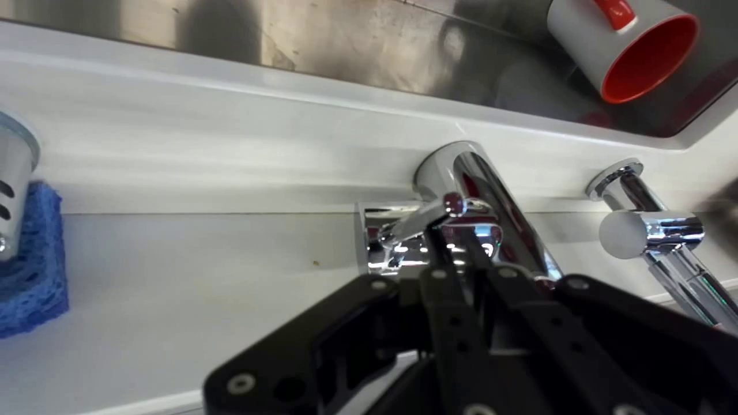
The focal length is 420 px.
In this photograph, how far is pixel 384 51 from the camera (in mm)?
325

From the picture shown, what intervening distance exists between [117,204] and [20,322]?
0.077 metres

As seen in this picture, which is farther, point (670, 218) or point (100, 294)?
point (670, 218)

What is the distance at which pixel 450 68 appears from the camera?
354 millimetres

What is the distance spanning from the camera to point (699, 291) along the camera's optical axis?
31.8 centimetres

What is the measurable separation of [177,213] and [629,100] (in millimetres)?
413

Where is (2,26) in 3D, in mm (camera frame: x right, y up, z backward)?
(-133, 66, -153)

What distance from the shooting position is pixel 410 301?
0.403ft

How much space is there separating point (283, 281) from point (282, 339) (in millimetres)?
146

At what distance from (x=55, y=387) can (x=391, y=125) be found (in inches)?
7.67

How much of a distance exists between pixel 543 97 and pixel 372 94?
225 millimetres

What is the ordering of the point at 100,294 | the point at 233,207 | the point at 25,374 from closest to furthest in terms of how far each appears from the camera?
the point at 25,374 < the point at 100,294 < the point at 233,207

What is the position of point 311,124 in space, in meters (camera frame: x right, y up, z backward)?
(-0.031, 0.044, -0.221)

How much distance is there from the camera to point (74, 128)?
0.178 meters

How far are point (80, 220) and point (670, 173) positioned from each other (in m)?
0.510

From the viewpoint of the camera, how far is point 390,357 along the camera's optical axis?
124mm

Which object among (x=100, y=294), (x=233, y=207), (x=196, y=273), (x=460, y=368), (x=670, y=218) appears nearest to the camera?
(x=460, y=368)

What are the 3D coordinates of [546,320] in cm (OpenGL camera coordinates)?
(4.1, -2.6, -9.8)

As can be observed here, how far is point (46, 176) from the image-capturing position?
0.628ft

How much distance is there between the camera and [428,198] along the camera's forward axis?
0.285 metres

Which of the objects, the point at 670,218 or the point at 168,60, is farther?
the point at 670,218

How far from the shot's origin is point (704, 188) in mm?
515

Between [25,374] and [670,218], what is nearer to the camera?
[25,374]
